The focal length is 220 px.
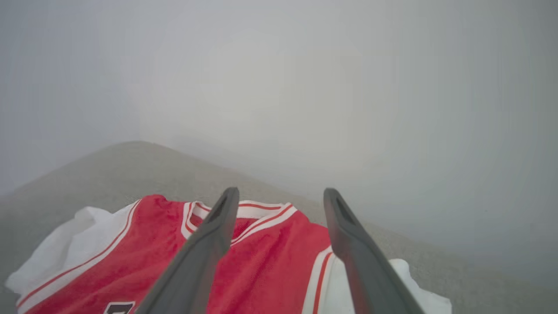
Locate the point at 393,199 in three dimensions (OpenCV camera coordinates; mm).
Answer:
(186, 70, 344)

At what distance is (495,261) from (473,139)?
8.35 inches

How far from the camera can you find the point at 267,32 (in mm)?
311

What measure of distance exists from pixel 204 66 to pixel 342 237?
16.15 inches

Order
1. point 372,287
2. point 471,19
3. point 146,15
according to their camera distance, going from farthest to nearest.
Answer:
point 146,15 > point 471,19 > point 372,287

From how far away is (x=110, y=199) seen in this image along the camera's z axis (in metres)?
0.331

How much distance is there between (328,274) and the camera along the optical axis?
222 mm

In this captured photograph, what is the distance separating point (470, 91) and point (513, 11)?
7.9cm

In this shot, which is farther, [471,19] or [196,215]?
[196,215]

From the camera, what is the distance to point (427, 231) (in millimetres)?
342

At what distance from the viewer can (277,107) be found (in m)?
0.366

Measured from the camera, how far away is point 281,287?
0.214 meters

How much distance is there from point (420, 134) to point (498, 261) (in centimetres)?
24.0

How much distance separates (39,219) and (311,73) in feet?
1.516

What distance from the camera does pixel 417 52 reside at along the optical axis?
9.38 inches

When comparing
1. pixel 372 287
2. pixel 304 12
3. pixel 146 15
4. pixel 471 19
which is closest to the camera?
pixel 372 287

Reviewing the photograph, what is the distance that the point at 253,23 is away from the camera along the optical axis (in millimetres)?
314

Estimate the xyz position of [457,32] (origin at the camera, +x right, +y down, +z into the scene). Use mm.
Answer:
(185, -127, 212)

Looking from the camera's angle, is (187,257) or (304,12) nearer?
(187,257)

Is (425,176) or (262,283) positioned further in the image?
(425,176)

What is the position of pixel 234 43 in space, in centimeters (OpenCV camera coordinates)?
(-7.0, -18.1, 34.6)

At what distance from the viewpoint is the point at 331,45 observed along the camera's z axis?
278 mm

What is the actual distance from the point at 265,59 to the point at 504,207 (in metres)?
0.390
